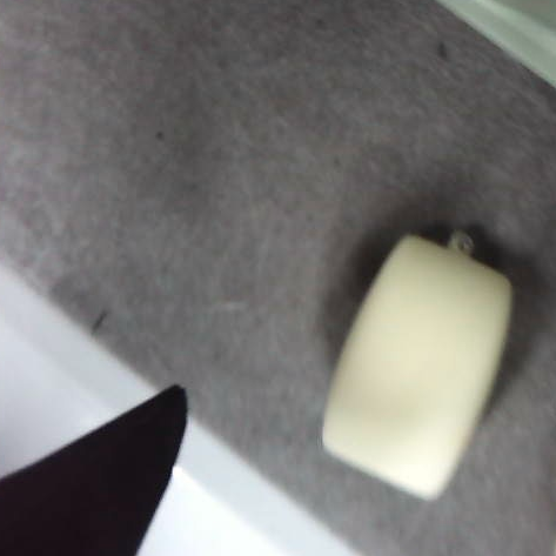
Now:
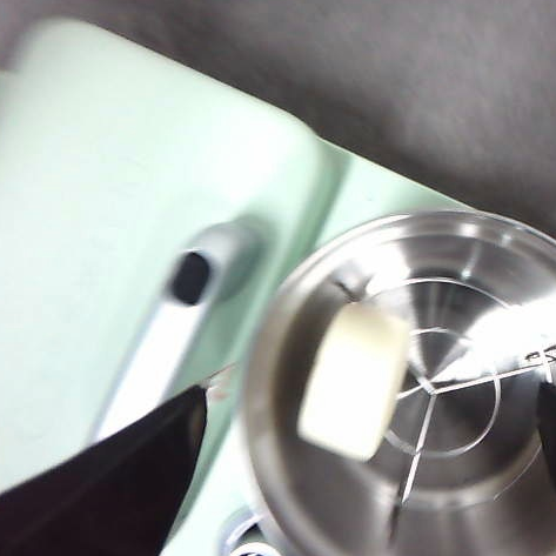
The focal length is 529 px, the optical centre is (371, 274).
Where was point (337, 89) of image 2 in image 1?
out of view
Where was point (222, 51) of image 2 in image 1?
out of view
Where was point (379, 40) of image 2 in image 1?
out of view
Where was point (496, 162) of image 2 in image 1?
out of view
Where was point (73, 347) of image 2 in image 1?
out of view
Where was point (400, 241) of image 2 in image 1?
out of view
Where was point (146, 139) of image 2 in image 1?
out of view
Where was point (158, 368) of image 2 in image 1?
out of view
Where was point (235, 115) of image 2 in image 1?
out of view
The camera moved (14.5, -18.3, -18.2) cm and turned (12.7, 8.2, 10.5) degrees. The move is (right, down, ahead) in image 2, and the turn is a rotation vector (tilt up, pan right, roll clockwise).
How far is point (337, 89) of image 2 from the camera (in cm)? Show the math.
In image 1: out of view, so can't triangulate
Depth ≈ 33.8 cm
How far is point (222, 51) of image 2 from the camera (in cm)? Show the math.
In image 1: out of view, so can't triangulate
Depth ≈ 34.2 cm
